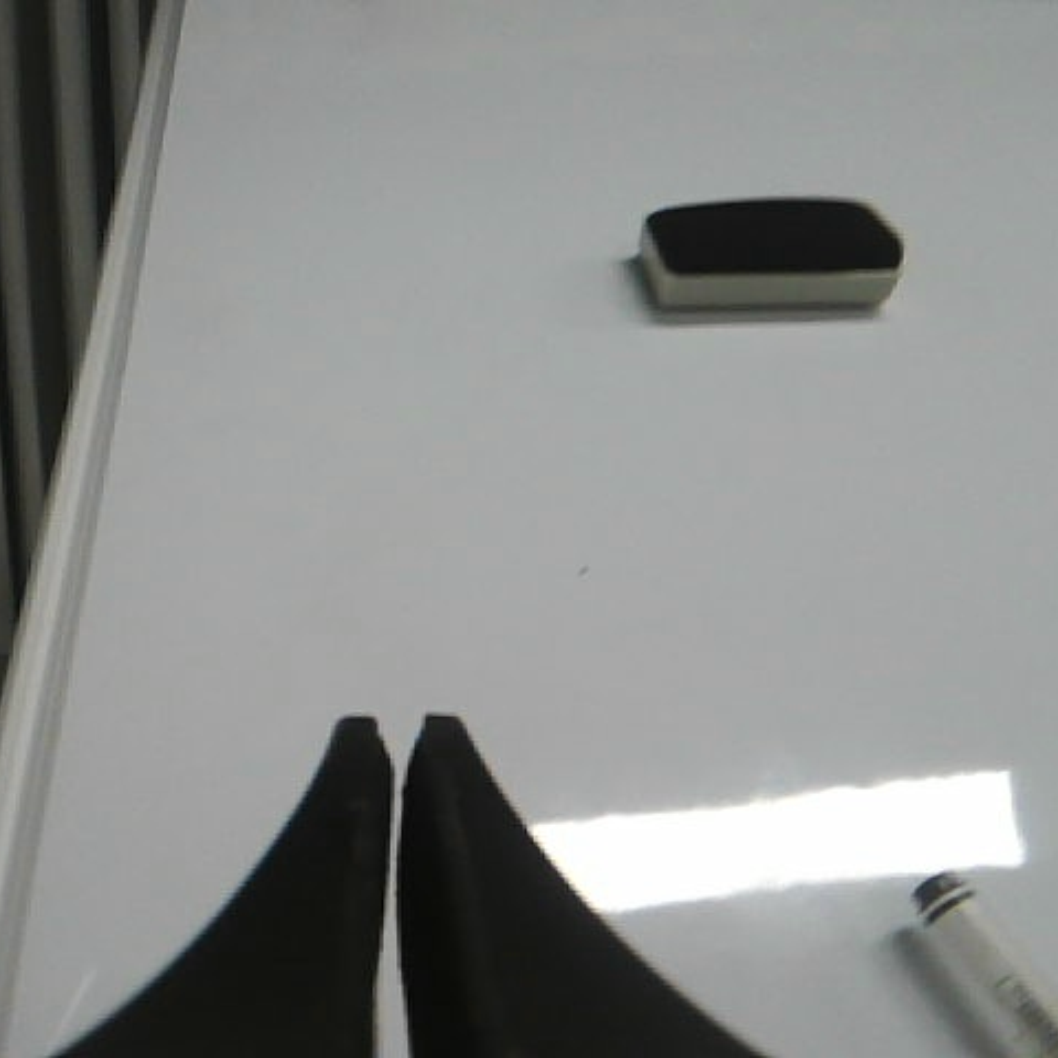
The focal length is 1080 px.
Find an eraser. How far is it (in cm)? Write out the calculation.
Pixel: (770, 256)
Endpoints: (638, 257), (902, 254)
Size in the image = √((902 - 638)² + (257 - 254)²) = 264 px
Actual size ≈ 11.8 cm
Depth = focal length × actual size / size in the image = 1080 × 11.8 / 264 = 48.3 cm
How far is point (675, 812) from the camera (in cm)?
32.5
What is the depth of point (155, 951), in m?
0.291
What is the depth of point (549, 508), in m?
0.412
